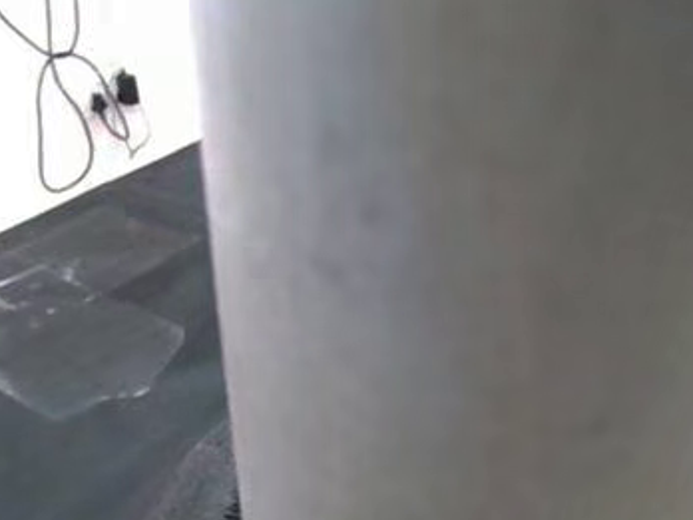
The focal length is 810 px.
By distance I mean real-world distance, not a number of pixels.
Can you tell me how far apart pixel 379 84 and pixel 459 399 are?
1.8 cm

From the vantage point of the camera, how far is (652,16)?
3.8 centimetres

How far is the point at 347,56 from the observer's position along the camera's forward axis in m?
0.041

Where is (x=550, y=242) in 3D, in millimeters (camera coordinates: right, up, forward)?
(10, 1, 41)

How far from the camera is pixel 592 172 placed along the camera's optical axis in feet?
0.132

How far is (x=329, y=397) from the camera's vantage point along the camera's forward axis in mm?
49

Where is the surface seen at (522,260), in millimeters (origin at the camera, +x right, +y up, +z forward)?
(9, 0, 42)

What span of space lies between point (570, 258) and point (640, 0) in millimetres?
12

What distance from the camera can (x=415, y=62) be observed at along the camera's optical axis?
0.132 ft

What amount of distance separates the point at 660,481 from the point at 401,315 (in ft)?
0.062

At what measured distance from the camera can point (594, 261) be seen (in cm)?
4.2

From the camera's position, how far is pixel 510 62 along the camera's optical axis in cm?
3.9

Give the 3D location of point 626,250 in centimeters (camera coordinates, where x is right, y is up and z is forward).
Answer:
(1.4, 0.0, 4.1)

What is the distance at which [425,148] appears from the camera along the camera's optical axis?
1.61 inches

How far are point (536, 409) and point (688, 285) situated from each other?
11 mm

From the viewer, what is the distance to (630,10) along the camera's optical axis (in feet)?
0.124
